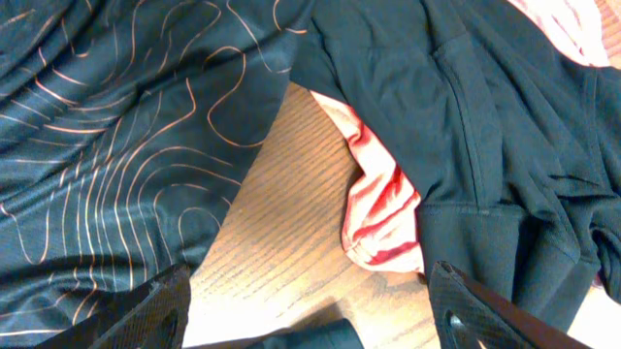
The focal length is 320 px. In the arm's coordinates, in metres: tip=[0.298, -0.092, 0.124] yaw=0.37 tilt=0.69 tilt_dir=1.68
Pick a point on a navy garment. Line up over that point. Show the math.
Navy garment: pixel (492, 116)
Going straight down, the gripper lands at: (269, 264)
Error right in the image ≈ 0.155 m
Error up in the image ≈ 0.105 m
Image right, in the arm's axes = (cos(yaw), sin(yaw)) = (cos(0.37), sin(0.37)) = (0.932, 0.362)
Image up, in the arm's axes = (-sin(yaw), cos(yaw)) = (-0.362, 0.932)
Move = error right * image right + error up * image up = 0.155 * (0.932, 0.362) + 0.105 * (-0.362, 0.932) = (0.106, 0.154) m
Target = tip + move = (0.298, -0.092) + (0.106, 0.154) = (0.404, 0.062) m
Distance to move = sqrt(0.106^2 + 0.154^2) = 0.187 m
Lined up before the move (within 0.02 m)? 0.187 >= 0.02, so no
